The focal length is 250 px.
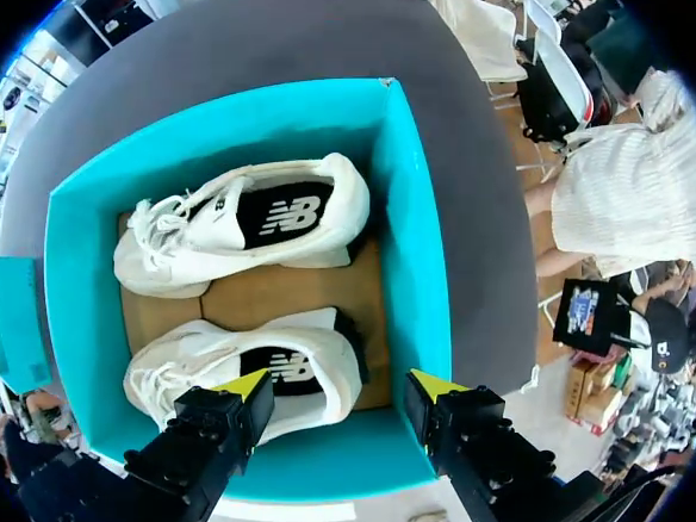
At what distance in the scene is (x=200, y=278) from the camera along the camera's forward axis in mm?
177

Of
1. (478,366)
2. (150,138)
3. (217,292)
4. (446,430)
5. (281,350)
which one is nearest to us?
(446,430)

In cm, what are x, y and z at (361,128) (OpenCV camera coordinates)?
(1.2, -11.5, 19.7)

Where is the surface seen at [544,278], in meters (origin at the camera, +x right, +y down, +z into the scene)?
(1.063, 0.074, 1.061)

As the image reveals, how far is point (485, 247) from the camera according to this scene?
0.290m

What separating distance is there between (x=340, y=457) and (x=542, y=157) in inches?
64.47

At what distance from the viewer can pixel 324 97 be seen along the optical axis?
0.152 meters

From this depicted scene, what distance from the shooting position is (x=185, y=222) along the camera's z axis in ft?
0.557

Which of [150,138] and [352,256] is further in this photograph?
[352,256]

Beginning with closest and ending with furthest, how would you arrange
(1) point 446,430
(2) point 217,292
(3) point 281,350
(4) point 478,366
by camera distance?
(1) point 446,430
(3) point 281,350
(2) point 217,292
(4) point 478,366

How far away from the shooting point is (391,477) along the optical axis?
0.452 feet

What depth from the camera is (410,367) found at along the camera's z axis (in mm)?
195

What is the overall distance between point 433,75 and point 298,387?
0.459 metres

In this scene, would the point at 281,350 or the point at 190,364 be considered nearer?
the point at 190,364

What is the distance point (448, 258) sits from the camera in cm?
28.5

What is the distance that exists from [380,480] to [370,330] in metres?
0.158

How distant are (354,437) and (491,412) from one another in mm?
193

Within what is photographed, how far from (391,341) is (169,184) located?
30.4 centimetres

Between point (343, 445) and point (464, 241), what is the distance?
0.264 meters

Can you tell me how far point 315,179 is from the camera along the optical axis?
217 millimetres

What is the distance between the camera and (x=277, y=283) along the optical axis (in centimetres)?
26.1

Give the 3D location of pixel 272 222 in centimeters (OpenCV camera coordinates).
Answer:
(-7.0, -3.6, 22.4)

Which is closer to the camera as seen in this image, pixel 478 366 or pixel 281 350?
pixel 281 350
